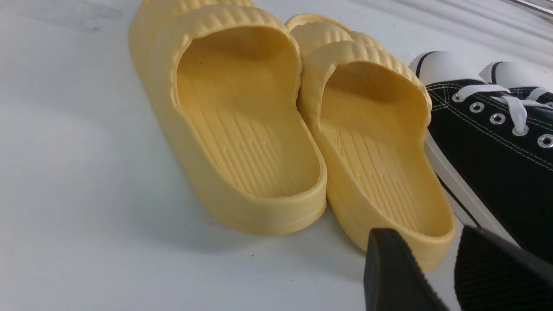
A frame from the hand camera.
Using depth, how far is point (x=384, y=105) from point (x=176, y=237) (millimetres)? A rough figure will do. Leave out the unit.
196
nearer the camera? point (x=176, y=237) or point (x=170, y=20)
point (x=176, y=237)
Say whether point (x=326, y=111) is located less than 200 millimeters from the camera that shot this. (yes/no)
no
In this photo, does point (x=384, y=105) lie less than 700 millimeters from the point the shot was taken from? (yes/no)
yes
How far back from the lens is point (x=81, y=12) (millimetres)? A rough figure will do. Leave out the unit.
309
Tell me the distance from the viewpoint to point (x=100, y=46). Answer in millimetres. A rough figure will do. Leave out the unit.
290
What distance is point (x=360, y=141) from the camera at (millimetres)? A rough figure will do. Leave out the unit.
287
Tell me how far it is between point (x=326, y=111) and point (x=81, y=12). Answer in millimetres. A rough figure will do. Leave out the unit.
207
